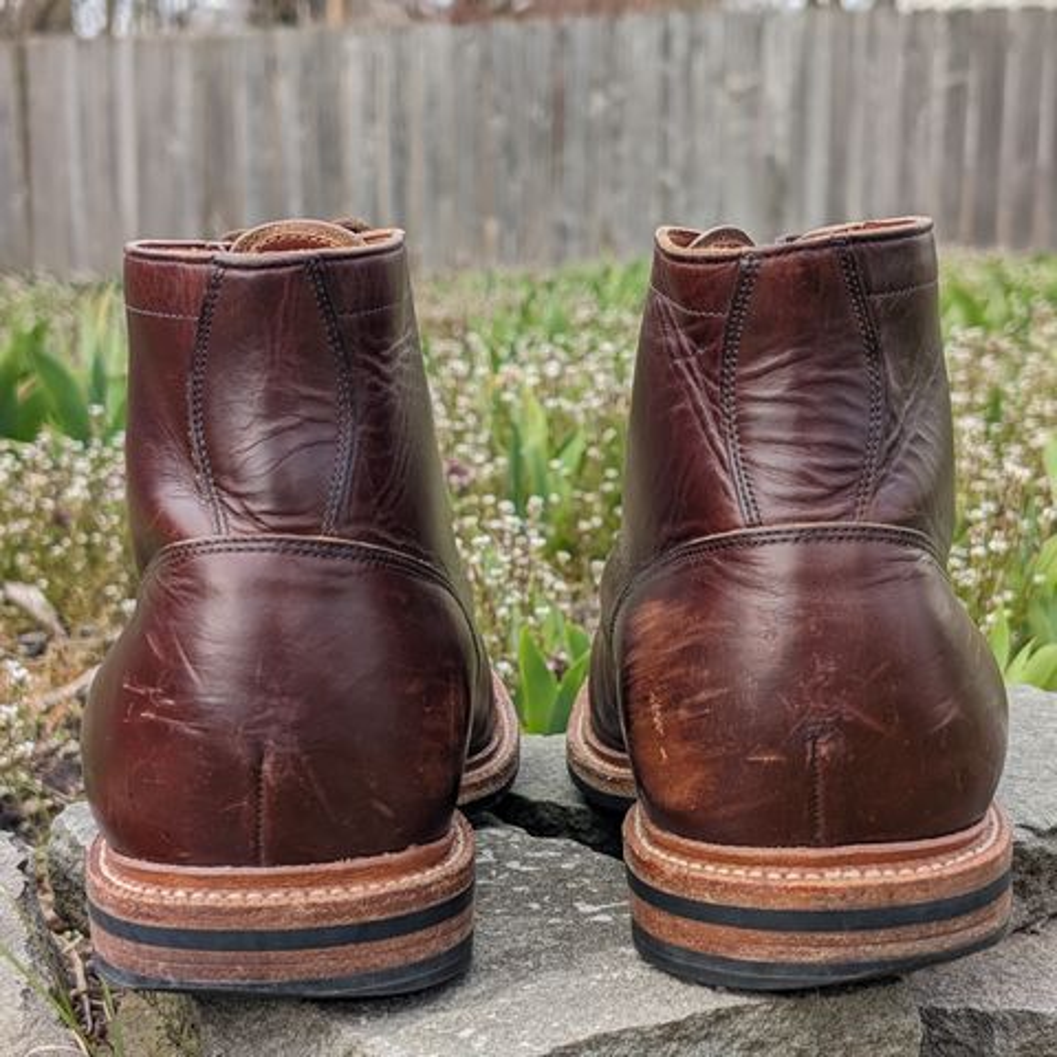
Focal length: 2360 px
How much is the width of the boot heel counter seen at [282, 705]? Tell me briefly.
Around 81 mm, I'd say.

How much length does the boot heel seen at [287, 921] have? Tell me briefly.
I make the boot heel seen at [287, 921] about 75 mm.

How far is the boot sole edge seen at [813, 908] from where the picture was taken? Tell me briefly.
Its depth is about 460 mm.

